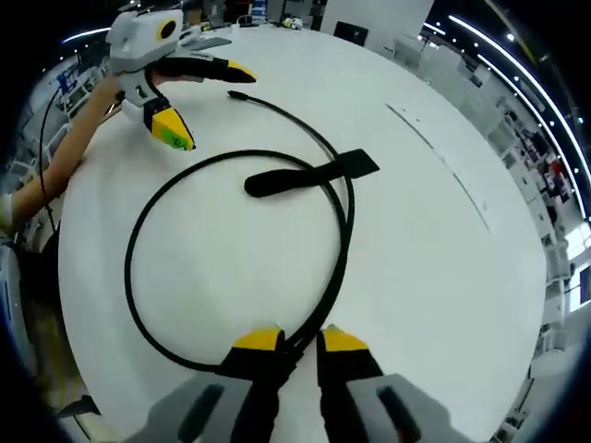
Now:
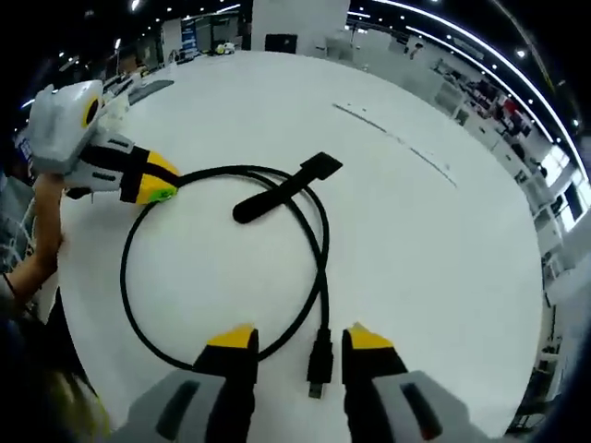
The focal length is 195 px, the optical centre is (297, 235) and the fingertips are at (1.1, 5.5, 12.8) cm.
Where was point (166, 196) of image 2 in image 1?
[179, 146]
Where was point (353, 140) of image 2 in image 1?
[398, 147]
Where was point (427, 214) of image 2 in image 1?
[450, 248]
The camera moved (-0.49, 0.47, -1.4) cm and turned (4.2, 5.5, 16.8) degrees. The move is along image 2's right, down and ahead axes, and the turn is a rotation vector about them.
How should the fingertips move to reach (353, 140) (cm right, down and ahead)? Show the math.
Match in image 1: (398, 147)
Lens distortion: too large to triangulate
Depth ≈ 26.3 cm
Right of the camera ≈ 8.4 cm
Down from the camera ≈ -14.4 cm
Offset = (right, down, depth) - fingertips = (8.4, -14.4, 26.3) - (1.1, 5.5, 12.8) = (7.3, -19.9, 13.5) cm
Would closing now pinch that exact spot? no
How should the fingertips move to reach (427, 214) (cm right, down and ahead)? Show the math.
Match in image 1: (450, 248)
Lens distortion: too large to triangulate
Depth ≈ 20.6 cm
Right of the camera ≈ 16.3 cm
Down from the camera ≈ -2.6 cm
Offset = (right, down, depth) - fingertips = (16.3, -2.6, 20.6) - (1.1, 5.5, 12.8) = (15.2, -8.1, 7.8) cm
Would closing now pinch that exact spot? no
